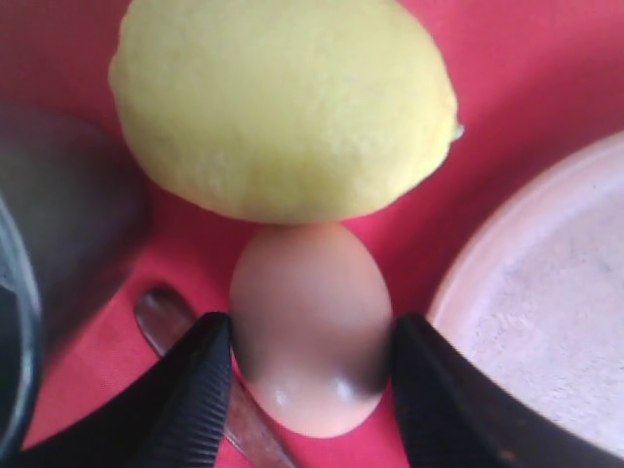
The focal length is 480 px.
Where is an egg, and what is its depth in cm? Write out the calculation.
Pixel: (310, 307)
Endpoints: (233, 336), (391, 327)
Size in pixels = sqrt((391 - 233)^2 + (336 - 327)^2) = 158 px
Actual size ≈ 3.8 cm
Distance = focal length * actual size / size in pixels = 480 * 3.8 / 158 = 11.5 cm
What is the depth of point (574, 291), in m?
0.136
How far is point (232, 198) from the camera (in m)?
0.102
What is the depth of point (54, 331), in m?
0.064
